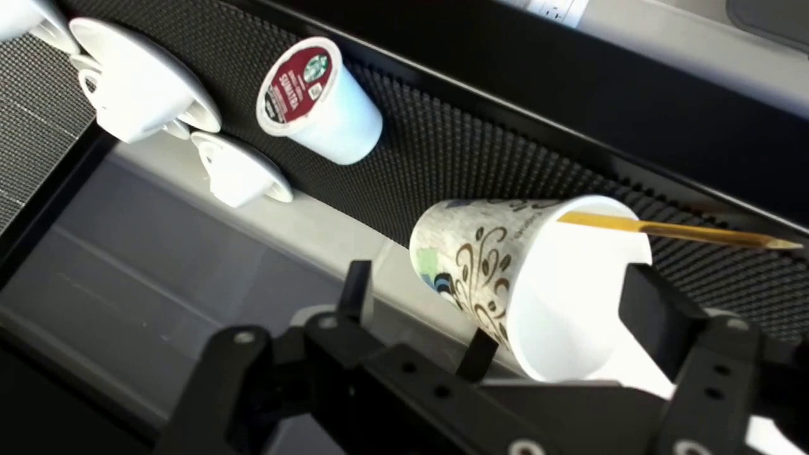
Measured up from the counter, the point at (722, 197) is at 0.0 centimetres.
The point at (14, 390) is 30.5 centimetres above the counter.
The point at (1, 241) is 20.6 centimetres above the counter.
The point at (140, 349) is 22.9 centimetres above the counter.
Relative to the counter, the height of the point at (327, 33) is 0.0 centimetres.
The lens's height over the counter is 11.5 centimetres.
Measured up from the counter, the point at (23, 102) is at 6.2 centimetres.
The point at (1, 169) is 13.7 centimetres above the counter.
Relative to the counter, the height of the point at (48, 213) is 15.5 centimetres.
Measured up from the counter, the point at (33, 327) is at 26.7 centimetres.
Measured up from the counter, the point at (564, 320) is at 5.3 centimetres.
